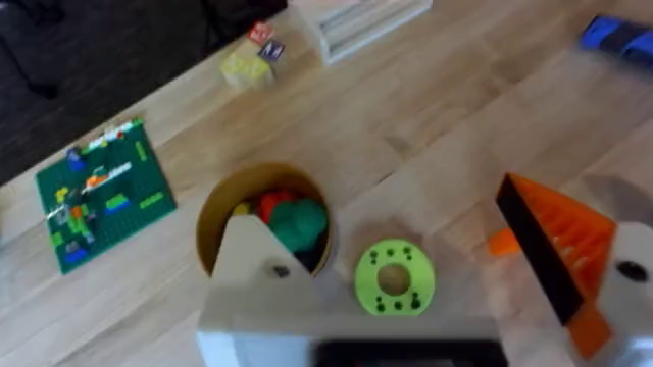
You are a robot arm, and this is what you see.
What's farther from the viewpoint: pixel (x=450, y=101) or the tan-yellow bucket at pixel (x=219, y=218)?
pixel (x=450, y=101)
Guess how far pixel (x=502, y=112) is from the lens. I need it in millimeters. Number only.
510
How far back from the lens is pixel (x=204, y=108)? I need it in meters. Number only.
0.568
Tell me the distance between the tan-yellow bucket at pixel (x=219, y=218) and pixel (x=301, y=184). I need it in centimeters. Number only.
9.9
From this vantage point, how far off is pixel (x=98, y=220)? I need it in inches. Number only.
20.0
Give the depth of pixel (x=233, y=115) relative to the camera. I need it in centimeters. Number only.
55.6
